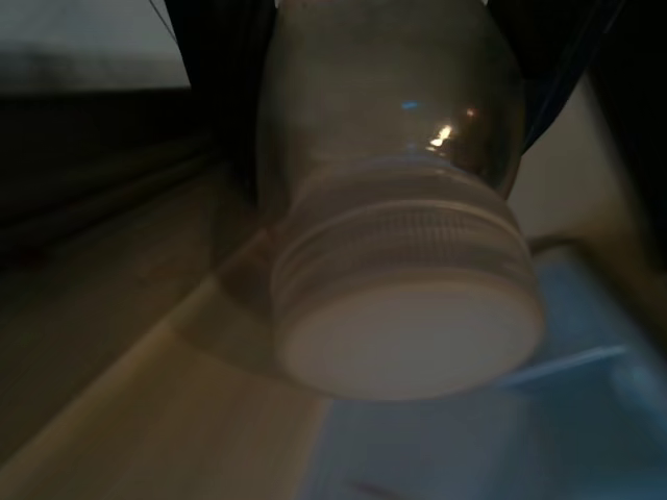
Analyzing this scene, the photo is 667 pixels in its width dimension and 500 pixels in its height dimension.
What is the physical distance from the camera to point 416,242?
66mm

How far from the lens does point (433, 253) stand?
6.5 centimetres

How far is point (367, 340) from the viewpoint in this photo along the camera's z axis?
6.6 centimetres

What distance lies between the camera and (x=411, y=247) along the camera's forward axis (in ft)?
0.214

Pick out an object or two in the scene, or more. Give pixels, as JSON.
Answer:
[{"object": "clear white-lidded jar", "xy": [402, 208]}]

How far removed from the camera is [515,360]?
0.072 m

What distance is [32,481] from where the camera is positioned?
0.090 meters

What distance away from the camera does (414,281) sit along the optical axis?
0.062 m
